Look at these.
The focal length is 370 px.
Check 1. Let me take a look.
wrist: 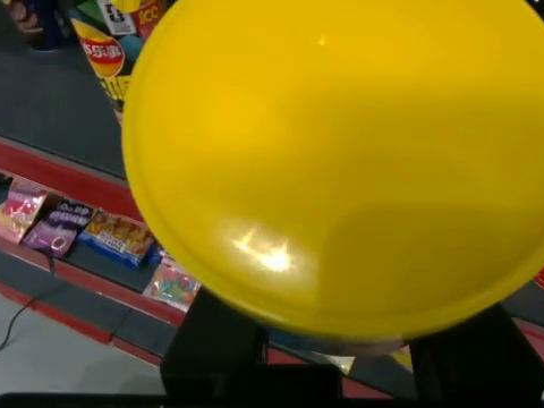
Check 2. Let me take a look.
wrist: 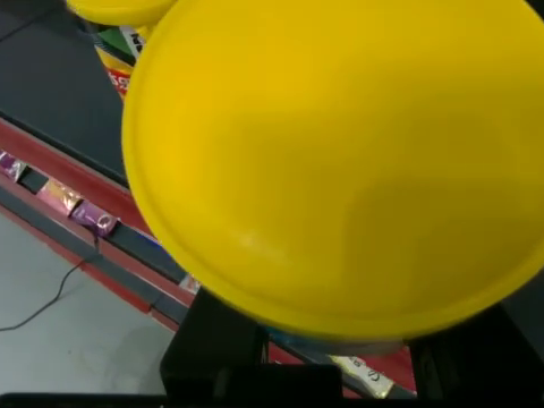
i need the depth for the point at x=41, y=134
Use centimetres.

42.2 centimetres

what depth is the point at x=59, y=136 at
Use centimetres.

41.6 centimetres

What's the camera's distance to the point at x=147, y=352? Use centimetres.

116.4 centimetres

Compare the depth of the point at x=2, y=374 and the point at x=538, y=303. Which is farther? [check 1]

the point at x=2, y=374

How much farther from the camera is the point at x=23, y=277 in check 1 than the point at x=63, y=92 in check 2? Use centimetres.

81.9 centimetres

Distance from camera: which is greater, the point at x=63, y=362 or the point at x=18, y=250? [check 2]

the point at x=18, y=250

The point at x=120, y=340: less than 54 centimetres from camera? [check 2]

no

